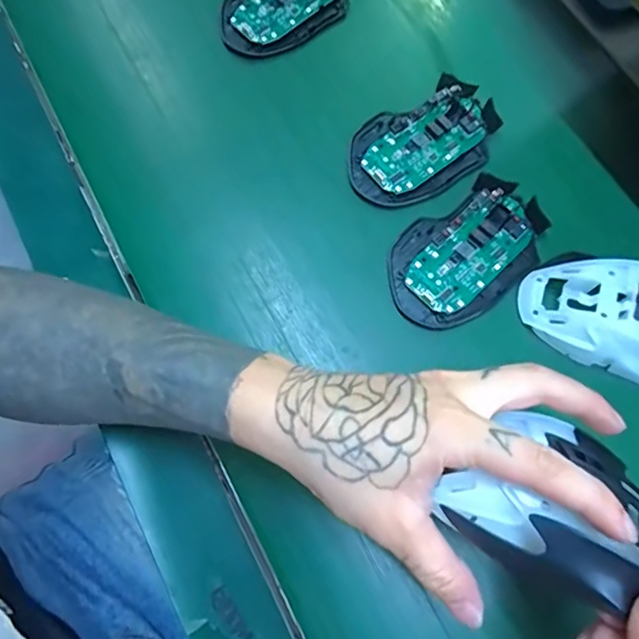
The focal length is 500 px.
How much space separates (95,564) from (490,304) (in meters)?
0.367

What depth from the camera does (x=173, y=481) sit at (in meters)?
0.302

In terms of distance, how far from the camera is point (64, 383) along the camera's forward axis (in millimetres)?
249

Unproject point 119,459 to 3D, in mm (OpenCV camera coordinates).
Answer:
(-120, 84, 300)

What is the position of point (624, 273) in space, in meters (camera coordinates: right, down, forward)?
(0.185, -0.028, 0.304)

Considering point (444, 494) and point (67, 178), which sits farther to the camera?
point (67, 178)

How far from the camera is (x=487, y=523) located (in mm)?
211

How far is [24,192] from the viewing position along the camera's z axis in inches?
14.73

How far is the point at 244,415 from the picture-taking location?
22.4cm

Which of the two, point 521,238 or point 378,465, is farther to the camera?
point 521,238

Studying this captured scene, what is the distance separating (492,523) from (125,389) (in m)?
0.179

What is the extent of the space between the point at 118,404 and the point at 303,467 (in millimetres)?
103

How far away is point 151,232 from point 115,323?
1.201 feet

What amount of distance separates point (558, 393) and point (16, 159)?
0.410 meters

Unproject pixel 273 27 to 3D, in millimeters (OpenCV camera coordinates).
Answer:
(-36, -228, 392)

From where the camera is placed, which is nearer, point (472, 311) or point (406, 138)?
point (472, 311)

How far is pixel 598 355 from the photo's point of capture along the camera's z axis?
30.8 centimetres

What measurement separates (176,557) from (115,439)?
0.253ft

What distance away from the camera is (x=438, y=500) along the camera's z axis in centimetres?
22.1

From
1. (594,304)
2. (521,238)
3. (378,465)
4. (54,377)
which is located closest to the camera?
(378,465)

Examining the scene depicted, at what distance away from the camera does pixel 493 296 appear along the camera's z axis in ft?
1.079

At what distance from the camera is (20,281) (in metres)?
0.269

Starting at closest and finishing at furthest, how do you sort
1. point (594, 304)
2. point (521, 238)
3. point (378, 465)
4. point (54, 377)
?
point (378, 465), point (54, 377), point (594, 304), point (521, 238)
